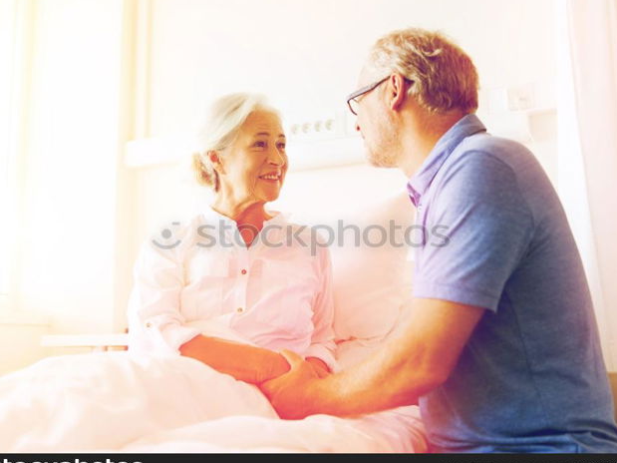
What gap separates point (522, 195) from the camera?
88cm

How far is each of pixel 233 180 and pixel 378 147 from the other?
20.3 inches

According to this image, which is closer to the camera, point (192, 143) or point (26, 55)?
point (192, 143)

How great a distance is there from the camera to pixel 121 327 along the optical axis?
2.31m

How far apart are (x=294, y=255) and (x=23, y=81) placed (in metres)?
1.61

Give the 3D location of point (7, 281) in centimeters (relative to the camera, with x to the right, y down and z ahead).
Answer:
(-113, 19, 243)

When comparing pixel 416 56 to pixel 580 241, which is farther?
pixel 580 241

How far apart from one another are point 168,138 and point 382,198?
835 mm

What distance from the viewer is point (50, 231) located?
8.03 ft

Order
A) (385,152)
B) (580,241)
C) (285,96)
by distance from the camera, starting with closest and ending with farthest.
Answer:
(385,152) → (580,241) → (285,96)

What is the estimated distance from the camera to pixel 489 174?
2.89 ft

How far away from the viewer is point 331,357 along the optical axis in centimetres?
140

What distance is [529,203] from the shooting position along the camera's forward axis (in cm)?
88

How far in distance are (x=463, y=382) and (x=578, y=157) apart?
2.82 ft

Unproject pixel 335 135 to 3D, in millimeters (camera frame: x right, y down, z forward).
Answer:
(84, -302, 2041)

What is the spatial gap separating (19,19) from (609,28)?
83.8 inches

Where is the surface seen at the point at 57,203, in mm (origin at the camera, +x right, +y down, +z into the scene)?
(-955, -108, 2453)

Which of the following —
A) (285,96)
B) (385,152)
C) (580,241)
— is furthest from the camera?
(285,96)

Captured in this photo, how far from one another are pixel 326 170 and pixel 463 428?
4.07 feet

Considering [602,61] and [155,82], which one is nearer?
[602,61]

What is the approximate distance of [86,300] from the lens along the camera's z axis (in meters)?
2.36

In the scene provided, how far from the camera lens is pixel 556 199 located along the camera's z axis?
0.92 meters

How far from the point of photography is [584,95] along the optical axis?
1.57 metres
